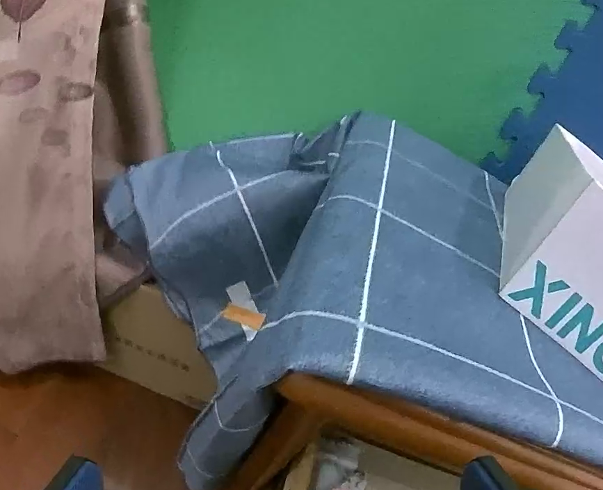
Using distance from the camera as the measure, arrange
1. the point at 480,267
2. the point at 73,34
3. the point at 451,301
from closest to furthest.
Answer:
the point at 451,301 < the point at 480,267 < the point at 73,34

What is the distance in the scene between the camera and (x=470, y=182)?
438 mm

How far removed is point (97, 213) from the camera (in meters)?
0.483

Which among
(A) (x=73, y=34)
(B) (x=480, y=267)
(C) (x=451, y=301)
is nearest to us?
(C) (x=451, y=301)

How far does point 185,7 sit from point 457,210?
0.447 m

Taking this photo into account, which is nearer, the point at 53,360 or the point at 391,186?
the point at 391,186

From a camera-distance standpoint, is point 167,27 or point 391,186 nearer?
point 391,186

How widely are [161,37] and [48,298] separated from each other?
15.42 inches

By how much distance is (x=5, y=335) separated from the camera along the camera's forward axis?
18.99 inches

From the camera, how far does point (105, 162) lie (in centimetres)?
54.8

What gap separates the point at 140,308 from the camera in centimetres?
51.9

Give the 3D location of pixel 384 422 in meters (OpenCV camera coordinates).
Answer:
(0.041, 0.084, 0.191)

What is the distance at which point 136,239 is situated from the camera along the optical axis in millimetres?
461

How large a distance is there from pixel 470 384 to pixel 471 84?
1.388ft

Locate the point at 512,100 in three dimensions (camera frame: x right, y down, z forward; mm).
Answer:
(266, -197, 481)

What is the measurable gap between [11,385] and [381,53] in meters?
0.717

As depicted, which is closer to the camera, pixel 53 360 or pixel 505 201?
pixel 505 201

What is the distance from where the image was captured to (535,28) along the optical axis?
420 mm

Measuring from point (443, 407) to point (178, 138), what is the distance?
0.537 meters

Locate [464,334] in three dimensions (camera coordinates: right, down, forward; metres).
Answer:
(0.094, 0.048, 0.228)

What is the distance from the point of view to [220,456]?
11.65 inches

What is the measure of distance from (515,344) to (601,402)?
0.293ft

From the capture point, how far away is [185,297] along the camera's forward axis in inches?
18.96
